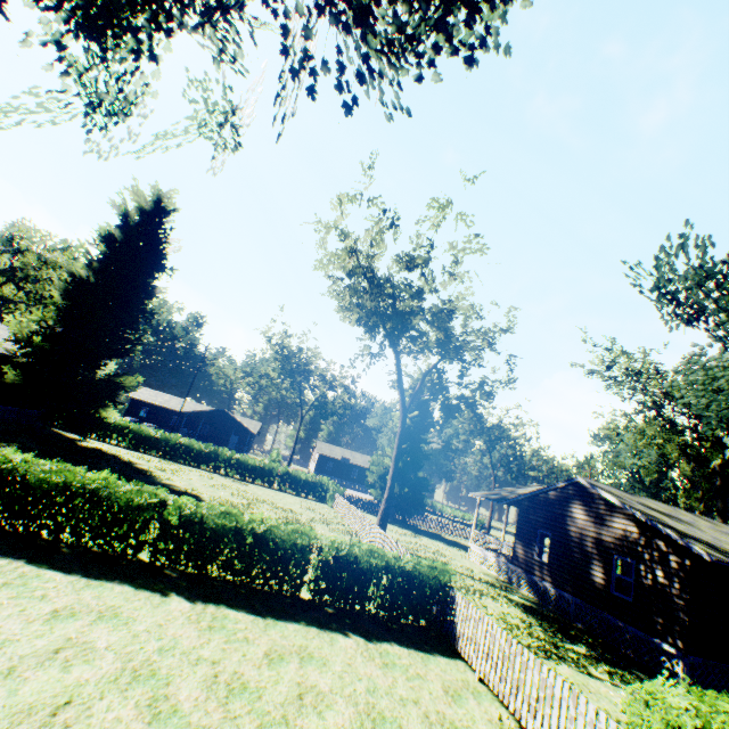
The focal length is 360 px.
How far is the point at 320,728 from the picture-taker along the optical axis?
5.79 meters

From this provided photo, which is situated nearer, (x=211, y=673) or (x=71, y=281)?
(x=211, y=673)

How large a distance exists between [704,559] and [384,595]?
12.7m

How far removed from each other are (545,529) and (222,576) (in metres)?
17.9

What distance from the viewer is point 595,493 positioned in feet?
60.3

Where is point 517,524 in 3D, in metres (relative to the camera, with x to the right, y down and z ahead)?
(9.65, 10.08, 22.97)

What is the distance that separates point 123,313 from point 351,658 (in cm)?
2677

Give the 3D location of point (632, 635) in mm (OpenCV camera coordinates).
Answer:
(10832, 10924, 14719)

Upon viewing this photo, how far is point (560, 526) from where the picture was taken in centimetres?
1972

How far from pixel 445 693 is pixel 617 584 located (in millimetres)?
22730

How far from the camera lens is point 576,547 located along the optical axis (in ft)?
60.3

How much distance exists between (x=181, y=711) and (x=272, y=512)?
58.5 feet

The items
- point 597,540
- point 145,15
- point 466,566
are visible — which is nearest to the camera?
point 145,15

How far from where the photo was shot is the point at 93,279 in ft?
85.6

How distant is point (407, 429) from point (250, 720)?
103 ft

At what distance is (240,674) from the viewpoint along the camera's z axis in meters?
6.50

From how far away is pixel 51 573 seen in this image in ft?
26.2

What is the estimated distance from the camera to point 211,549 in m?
9.81

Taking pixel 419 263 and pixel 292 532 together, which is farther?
pixel 419 263

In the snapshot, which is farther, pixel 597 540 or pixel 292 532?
pixel 597 540

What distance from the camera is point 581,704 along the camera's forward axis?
6.31 meters

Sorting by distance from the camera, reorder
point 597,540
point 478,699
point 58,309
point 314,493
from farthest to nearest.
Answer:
point 314,493, point 58,309, point 597,540, point 478,699

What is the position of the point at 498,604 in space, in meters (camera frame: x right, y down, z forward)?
(6.07, 10.87, 16.53)
